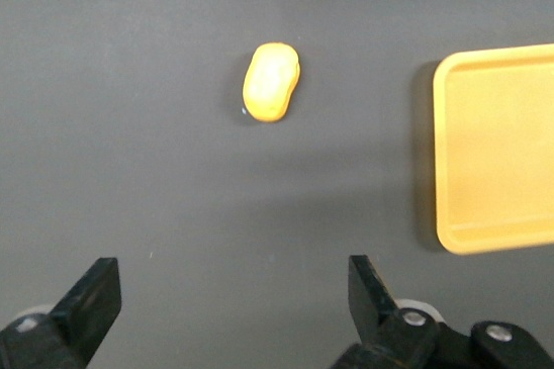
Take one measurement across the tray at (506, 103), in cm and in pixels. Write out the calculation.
Real size ≈ 26.3 cm
Edge pixels: (506, 49), (510, 247)
Size in the image = √((510 - 506)² + (247 - 49)²) = 198 px
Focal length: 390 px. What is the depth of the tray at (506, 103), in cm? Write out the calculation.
Distance from the camera = focal length × real size / size in the image = 390 × 26.3 / 198 = 51.8 cm
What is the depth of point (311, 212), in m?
0.522
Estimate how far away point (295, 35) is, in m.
0.490
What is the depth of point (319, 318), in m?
0.544
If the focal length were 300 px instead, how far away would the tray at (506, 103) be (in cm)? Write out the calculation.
Distance from the camera = focal length × real size / size in the image = 300 × 26.3 / 198 = 39.8 cm
